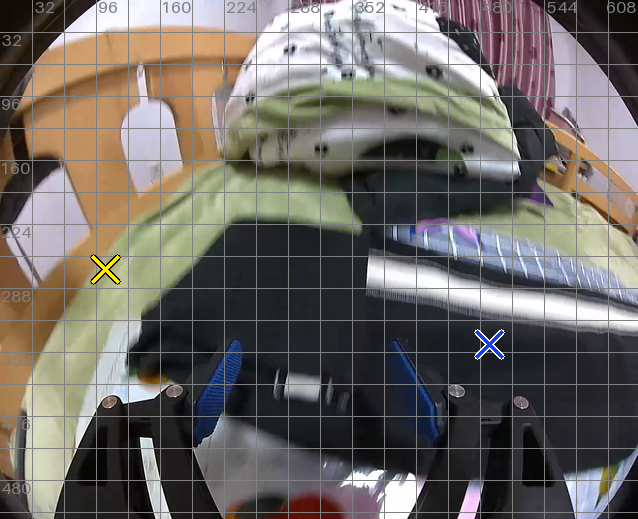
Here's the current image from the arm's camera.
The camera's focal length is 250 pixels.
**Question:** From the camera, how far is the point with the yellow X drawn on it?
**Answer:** Looks like 264 millimeters.

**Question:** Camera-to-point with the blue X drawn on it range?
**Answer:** I'd say 186 millimeters.

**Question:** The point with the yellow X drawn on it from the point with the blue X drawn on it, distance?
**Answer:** Straight line: 490 millimeters.

